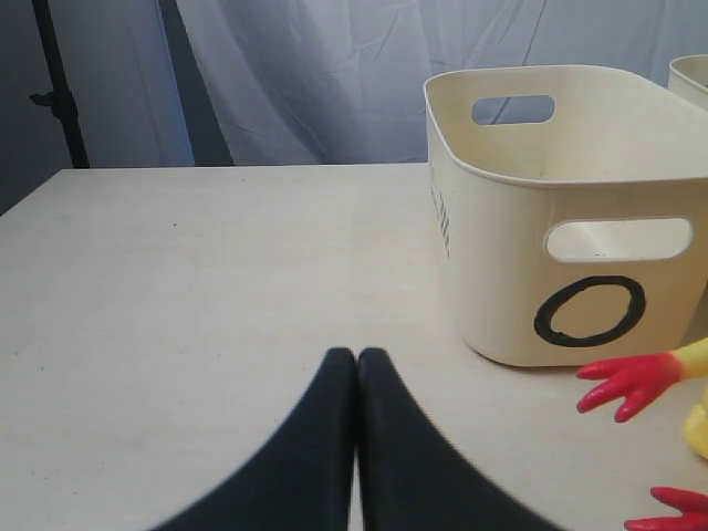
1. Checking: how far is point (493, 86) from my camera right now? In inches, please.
20.7in.
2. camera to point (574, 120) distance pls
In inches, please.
21.3in.
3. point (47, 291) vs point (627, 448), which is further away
Point (47, 291).
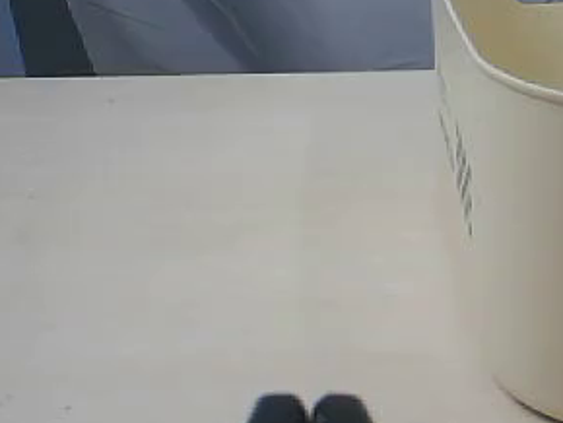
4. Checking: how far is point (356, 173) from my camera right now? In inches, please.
22.7in.
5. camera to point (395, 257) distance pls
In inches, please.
19.5in.
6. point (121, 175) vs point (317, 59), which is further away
Point (317, 59).
